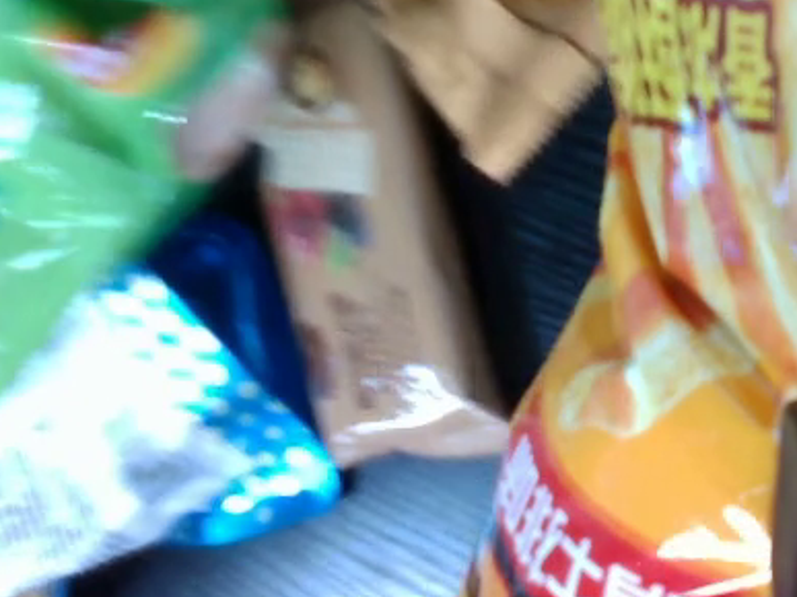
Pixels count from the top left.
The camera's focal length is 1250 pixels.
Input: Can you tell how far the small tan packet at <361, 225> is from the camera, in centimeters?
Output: 32.4 cm.
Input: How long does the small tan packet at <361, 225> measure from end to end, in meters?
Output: It comes to about 0.116 m.
